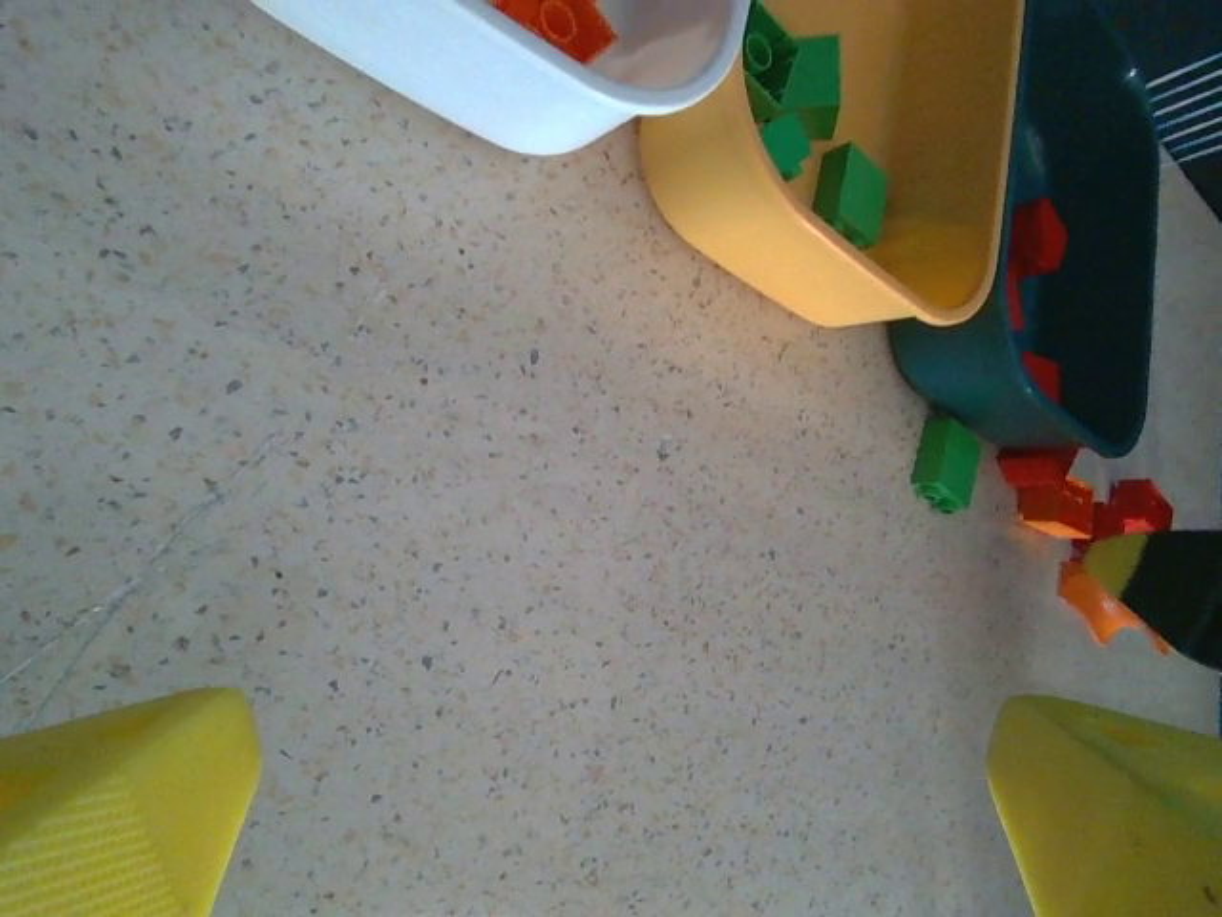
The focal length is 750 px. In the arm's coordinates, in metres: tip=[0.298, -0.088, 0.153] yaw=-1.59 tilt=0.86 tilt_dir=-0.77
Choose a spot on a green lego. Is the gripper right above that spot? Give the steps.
Green lego: at (948, 453)
Where the gripper would land: (307, 627)
Gap right in the picture ≈ 0.303 m
Gap up in the picture ≈ 0.069 m
Picture right, in the arm's axes = (cos(yaw), sin(yaw)) = (cos(-1.59), sin(-1.59)) = (-0.019, -1.000)
Picture up, in the arm's axes = (-sin(yaw), cos(yaw)) = (1.000, -0.019)
Move = gap right × picture right + gap up × picture up = 0.303 × (-0.019, -1.000) + 0.069 × (1.000, -0.019) = (0.063, -0.304) m
New position = tip + move = (0.298, -0.088) + (0.063, -0.304) = (0.361, -0.392) m
Length of the move = √(0.063² + (-0.304)²) = 0.310 m
Lined up (within 0.02 m)? 0.310 ≥ 0.02, so no
